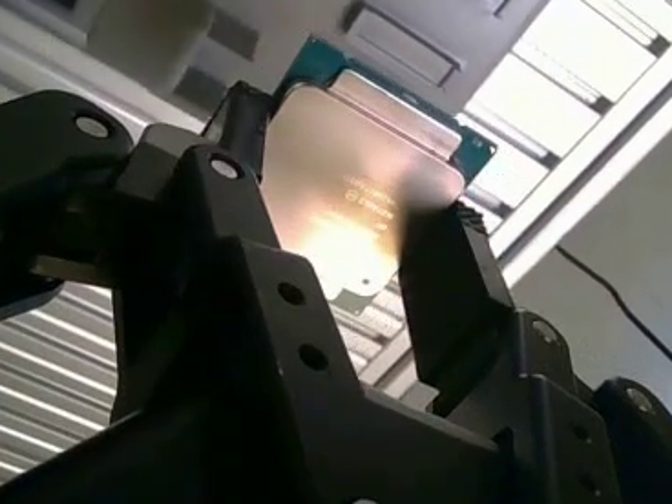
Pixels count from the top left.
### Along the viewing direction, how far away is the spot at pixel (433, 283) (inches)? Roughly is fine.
5 inches

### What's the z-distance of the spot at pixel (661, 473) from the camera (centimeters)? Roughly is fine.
10 centimeters

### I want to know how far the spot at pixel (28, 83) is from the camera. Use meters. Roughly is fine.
0.36 meters

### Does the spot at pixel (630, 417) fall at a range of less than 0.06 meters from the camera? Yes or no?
no

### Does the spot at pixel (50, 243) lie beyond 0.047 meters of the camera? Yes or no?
yes

